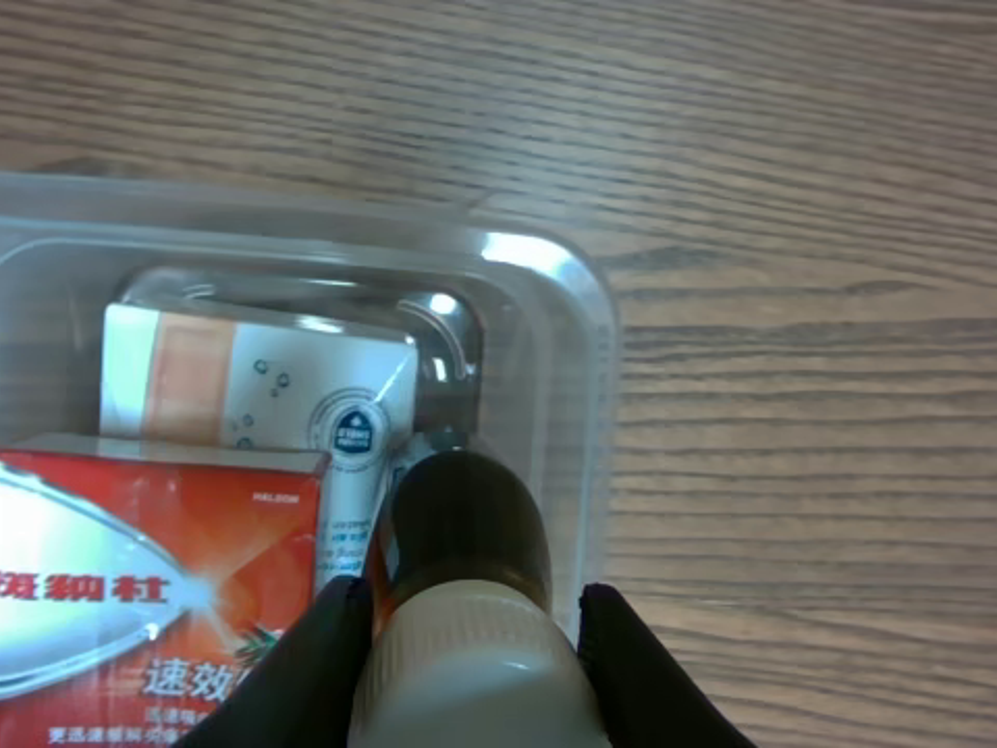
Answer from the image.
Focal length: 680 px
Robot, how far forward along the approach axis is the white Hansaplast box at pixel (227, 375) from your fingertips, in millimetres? Close to 76 millimetres.
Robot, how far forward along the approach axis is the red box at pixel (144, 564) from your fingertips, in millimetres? Close to 40 millimetres.
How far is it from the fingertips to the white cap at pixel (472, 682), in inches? Around 1.0 inches to the white cap at pixel (472, 682).
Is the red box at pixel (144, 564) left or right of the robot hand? Left!
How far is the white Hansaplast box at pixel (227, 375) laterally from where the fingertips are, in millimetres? Around 58 millimetres to the left.
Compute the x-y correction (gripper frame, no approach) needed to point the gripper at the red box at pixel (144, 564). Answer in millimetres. To line the gripper up with the red box at pixel (144, 564) in its own frame, it should move 69 millimetres to the left and 27 millimetres down.
